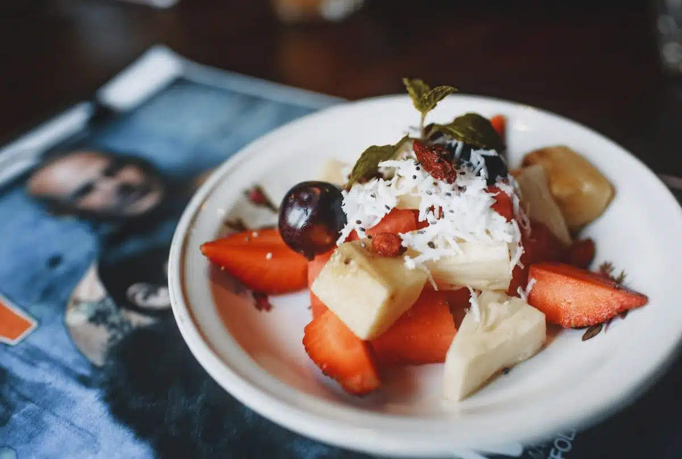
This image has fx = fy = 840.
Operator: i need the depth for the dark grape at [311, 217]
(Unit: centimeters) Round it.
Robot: 28
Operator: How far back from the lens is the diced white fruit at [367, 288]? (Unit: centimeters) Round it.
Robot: 25
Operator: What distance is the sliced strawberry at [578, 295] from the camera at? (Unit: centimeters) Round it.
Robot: 26
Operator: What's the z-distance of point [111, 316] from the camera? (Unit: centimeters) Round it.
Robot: 31
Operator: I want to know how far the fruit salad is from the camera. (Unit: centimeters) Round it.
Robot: 26
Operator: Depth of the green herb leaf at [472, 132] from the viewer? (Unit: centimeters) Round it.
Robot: 29
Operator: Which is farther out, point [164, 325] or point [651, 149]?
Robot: point [651, 149]
